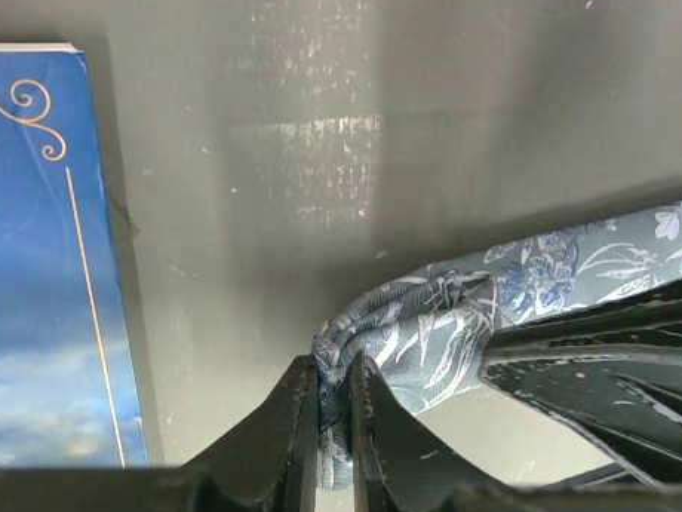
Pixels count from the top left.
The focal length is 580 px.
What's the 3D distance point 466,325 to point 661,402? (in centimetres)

5.0 centimetres

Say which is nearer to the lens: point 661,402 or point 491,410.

point 661,402

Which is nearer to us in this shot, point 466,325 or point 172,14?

point 172,14

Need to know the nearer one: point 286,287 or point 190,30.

point 190,30

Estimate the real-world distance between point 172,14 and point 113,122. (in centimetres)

2.8 centimetres

